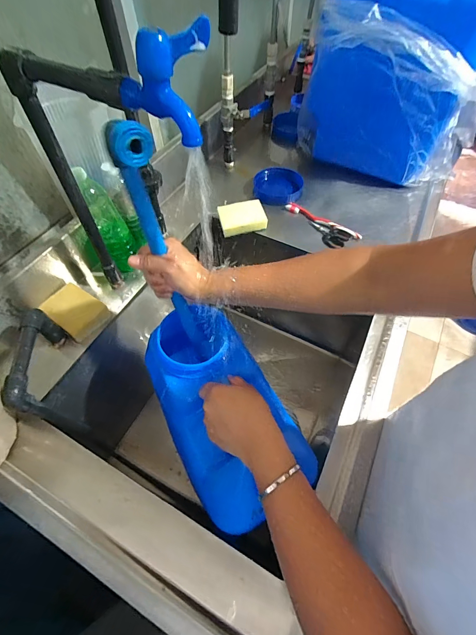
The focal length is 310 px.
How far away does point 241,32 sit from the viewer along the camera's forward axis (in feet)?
3.572

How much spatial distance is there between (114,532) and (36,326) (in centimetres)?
30.5

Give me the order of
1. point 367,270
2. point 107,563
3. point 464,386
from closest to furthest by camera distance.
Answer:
point 464,386, point 367,270, point 107,563

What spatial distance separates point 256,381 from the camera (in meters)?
0.498

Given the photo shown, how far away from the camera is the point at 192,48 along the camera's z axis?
10.31 inches

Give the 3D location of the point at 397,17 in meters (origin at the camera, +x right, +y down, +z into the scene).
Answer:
(0.287, -0.539, 0.535)

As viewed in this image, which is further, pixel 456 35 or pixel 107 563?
pixel 456 35

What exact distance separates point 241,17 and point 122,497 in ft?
4.974

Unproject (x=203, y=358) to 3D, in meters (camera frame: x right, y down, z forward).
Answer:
(-0.061, 0.073, 0.561)

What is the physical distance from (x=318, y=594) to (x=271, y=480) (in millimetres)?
92

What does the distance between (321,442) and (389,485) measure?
1.450 ft

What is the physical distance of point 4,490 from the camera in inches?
16.85

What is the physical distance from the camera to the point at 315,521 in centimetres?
29.4

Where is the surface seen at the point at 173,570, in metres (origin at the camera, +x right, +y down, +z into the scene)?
(-0.077, 0.303, 0.380)

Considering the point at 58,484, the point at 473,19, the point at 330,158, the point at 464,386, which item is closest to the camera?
the point at 464,386

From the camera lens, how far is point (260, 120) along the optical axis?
0.895 m

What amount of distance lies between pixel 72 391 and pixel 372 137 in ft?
2.756

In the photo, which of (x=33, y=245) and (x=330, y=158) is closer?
(x=33, y=245)

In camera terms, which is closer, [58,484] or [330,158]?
[58,484]

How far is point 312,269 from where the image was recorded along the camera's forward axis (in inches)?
14.93

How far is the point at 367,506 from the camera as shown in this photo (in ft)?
1.281

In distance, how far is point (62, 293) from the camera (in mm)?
569

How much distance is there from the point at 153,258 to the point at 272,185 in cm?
48.7
